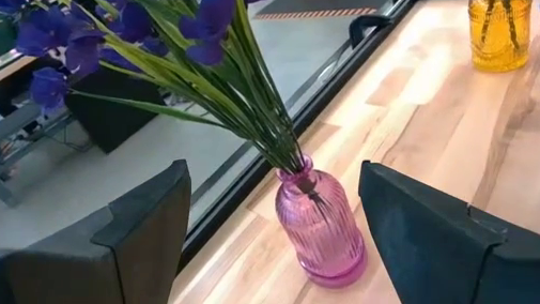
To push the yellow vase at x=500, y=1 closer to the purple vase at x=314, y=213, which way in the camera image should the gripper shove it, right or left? left
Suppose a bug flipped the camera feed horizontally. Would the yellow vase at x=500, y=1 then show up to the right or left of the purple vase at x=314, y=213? left
